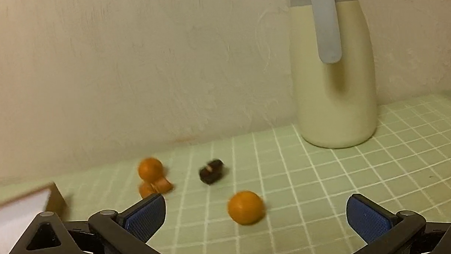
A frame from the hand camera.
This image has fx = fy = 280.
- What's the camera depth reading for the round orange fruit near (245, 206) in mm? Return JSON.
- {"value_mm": 297}
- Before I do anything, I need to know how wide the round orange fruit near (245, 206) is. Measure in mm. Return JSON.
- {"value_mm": 40}
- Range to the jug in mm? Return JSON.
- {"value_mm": 306}
